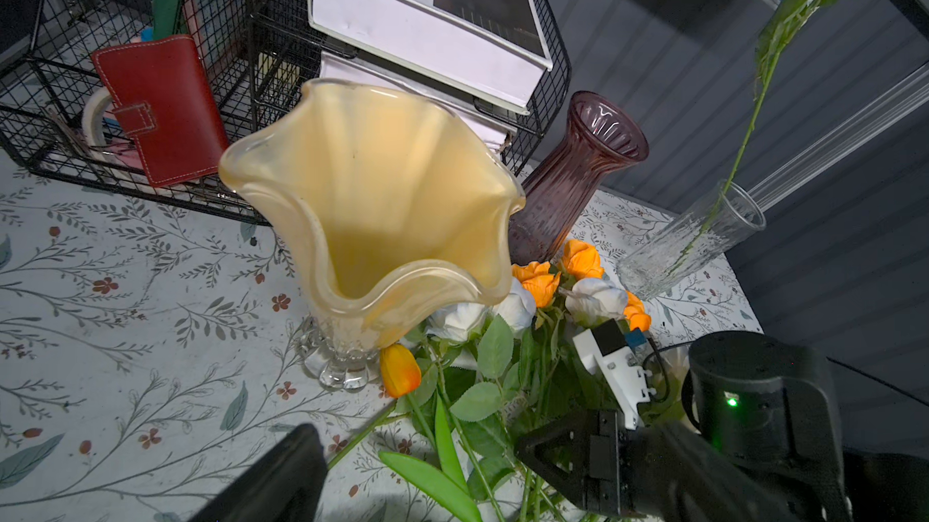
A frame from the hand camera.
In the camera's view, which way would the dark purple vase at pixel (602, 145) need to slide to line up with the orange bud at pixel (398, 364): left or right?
Left
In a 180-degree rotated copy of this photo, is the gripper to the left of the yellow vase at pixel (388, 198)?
Yes
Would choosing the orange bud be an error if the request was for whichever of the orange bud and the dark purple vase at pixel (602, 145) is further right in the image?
Yes
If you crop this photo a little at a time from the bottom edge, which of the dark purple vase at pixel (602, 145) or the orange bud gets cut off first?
The orange bud
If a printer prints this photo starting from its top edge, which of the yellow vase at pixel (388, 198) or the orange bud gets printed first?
The yellow vase
